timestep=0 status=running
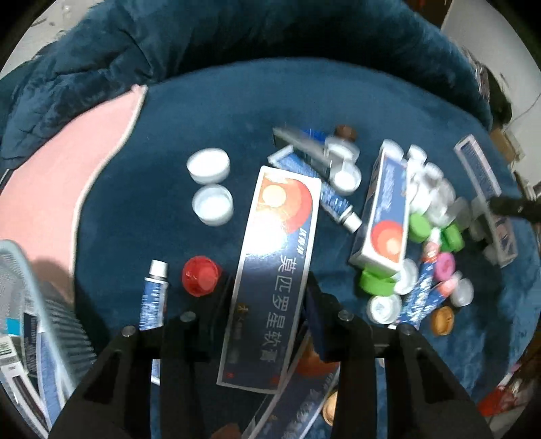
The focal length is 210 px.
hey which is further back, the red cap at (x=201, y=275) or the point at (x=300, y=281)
the red cap at (x=201, y=275)
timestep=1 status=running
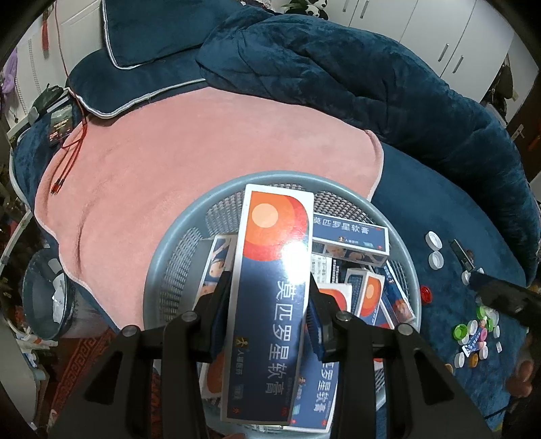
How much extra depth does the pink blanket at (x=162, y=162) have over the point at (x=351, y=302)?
116 millimeters
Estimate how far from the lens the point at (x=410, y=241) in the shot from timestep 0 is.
159 millimeters
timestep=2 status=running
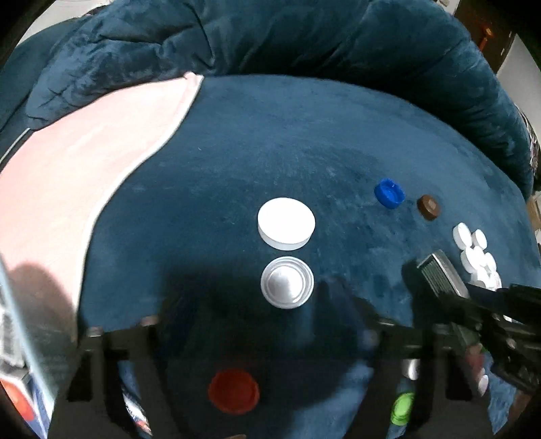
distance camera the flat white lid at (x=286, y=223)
133 millimeters
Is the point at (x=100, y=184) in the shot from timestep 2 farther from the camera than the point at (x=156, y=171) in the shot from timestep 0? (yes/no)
no
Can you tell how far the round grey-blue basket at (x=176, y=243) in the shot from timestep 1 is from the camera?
144 millimeters
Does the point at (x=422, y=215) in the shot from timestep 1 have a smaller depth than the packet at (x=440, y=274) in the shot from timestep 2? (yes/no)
no
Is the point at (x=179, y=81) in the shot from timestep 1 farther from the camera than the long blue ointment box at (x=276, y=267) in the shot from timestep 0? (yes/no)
yes
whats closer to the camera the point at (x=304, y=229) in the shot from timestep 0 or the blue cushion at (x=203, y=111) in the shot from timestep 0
the point at (x=304, y=229) in the shot from timestep 0
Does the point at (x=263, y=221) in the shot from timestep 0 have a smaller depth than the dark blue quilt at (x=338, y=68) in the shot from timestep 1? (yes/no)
yes
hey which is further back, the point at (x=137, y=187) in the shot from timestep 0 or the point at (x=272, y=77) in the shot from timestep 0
the point at (x=272, y=77) in the shot from timestep 0
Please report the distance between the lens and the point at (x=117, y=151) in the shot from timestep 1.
240 millimeters
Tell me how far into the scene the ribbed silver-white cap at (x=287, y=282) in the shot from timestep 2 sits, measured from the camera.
123 millimeters
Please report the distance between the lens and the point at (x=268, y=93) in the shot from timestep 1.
408 millimeters
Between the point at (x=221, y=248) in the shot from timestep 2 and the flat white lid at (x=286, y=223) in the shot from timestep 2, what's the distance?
45 millimeters
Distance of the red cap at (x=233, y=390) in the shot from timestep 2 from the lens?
86 millimeters
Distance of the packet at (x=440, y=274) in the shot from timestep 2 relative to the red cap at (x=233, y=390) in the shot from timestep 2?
153 millimeters
